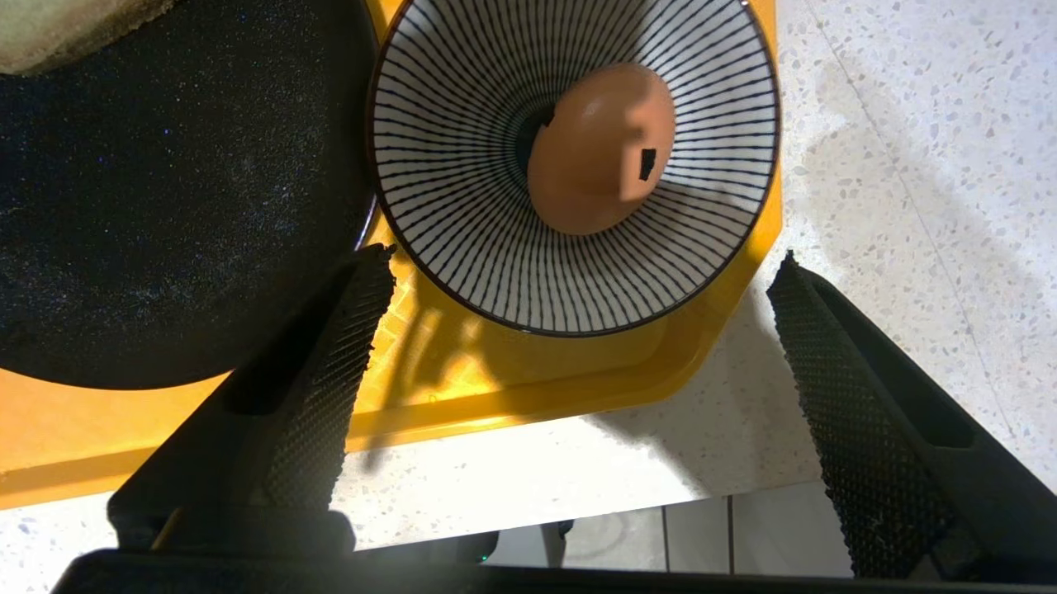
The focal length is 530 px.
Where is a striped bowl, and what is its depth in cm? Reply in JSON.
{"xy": [462, 205], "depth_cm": 17.9}
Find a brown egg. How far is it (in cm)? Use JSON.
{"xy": [600, 149], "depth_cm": 16.3}
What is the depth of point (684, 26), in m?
0.157
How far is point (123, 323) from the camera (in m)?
0.202
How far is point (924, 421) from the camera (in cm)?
8.1
